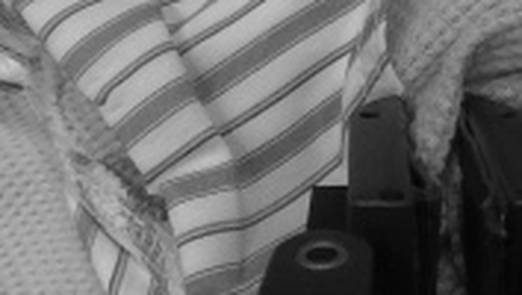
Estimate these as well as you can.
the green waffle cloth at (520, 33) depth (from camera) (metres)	0.09
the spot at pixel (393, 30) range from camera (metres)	0.10
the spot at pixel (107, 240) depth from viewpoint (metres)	0.10
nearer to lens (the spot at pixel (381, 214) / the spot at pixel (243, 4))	spot at pixel (381, 214)
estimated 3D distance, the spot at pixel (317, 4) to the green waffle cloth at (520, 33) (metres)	0.04
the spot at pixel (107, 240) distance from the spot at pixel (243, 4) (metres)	0.04
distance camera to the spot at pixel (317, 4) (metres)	0.11
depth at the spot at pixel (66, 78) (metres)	0.11
